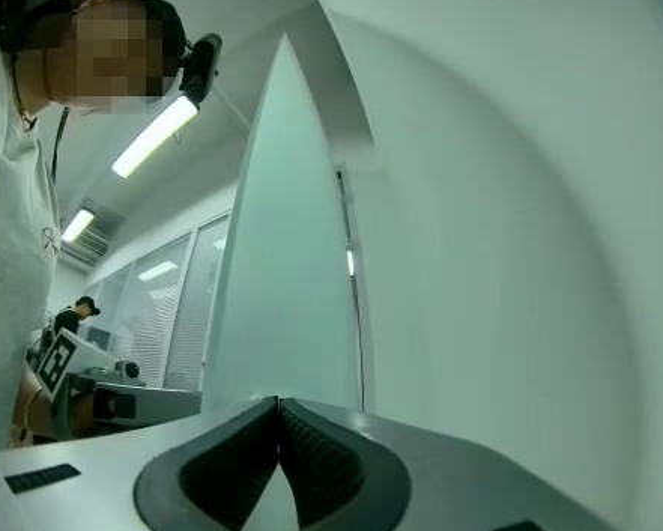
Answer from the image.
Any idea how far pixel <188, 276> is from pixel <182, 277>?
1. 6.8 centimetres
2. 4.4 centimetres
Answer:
1
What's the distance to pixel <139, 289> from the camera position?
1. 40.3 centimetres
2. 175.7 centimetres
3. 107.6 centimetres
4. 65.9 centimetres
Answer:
2
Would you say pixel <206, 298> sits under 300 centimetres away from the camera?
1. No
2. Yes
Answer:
2
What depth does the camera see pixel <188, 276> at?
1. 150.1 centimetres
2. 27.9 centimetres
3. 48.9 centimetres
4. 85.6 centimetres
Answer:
1
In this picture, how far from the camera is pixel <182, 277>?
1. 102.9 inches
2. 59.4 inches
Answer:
2
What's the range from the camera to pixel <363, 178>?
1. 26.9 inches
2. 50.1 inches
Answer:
2
